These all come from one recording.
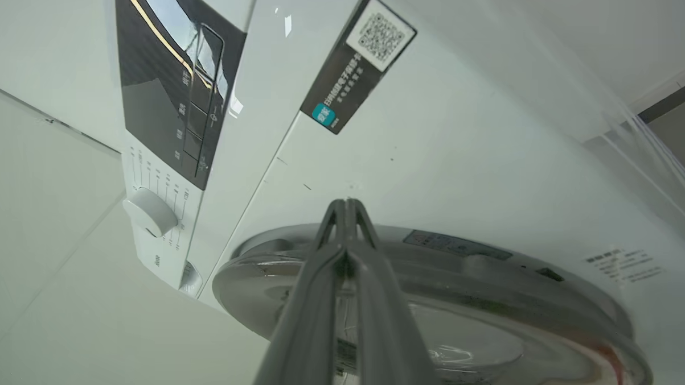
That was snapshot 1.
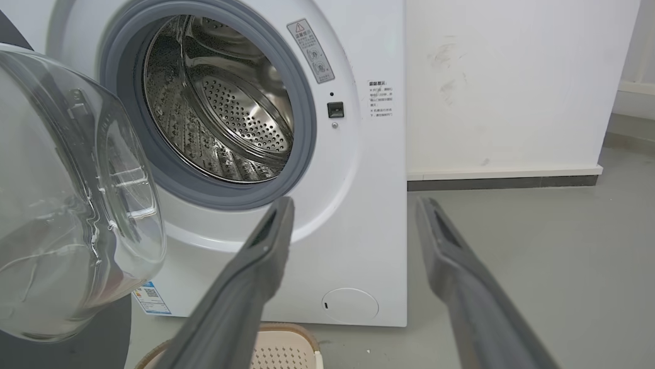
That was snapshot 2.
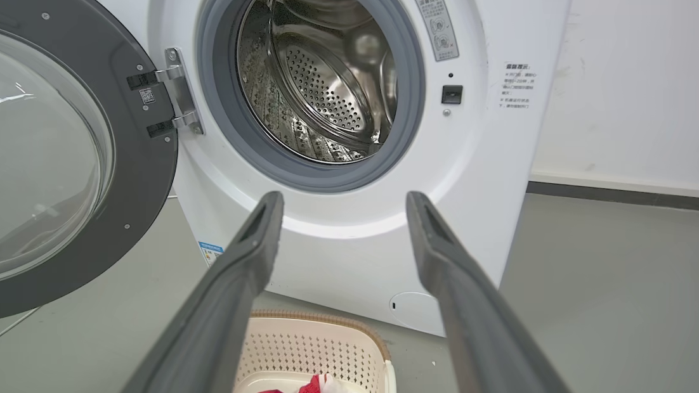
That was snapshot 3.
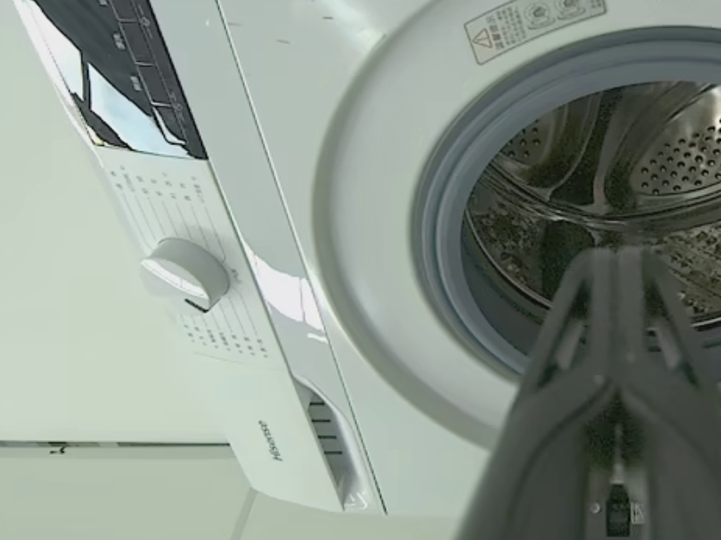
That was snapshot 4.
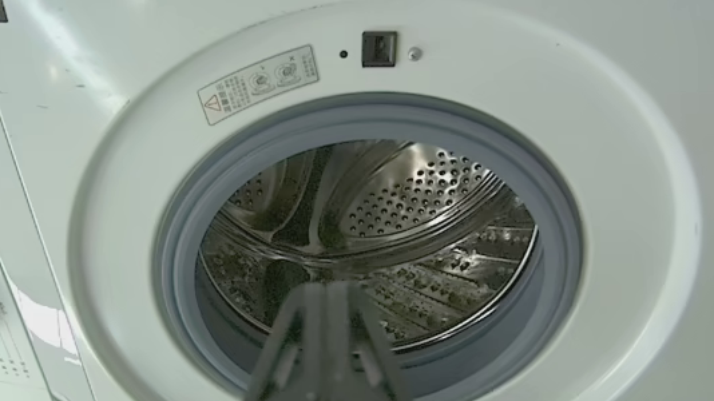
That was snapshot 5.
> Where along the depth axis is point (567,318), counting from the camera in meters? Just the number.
0.562
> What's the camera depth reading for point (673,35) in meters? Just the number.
0.414
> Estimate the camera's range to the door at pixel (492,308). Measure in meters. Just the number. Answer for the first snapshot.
0.184
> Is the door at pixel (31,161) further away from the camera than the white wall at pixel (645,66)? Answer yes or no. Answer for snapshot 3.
no
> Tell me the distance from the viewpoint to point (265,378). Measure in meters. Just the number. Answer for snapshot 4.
0.666
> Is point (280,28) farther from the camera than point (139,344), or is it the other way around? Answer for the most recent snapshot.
point (139,344)
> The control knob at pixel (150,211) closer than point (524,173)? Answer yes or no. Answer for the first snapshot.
no
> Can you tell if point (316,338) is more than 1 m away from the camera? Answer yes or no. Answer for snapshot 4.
no
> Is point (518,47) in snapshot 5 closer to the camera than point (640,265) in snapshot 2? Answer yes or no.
yes
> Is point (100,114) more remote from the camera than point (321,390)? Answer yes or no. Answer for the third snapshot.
no
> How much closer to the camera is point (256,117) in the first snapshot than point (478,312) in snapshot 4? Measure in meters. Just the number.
0.402
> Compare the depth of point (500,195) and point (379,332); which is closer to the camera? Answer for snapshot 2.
point (379,332)
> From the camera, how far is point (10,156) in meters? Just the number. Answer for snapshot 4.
1.243
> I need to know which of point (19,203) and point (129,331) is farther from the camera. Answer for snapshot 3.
point (129,331)
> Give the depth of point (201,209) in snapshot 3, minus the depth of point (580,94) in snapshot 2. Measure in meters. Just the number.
-0.245
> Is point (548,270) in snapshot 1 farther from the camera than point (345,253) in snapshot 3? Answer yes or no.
no
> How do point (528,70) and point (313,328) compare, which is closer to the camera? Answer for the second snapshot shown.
point (313,328)
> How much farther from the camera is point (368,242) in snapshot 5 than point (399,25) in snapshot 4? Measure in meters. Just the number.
0.482
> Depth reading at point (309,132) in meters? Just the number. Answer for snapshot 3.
0.787
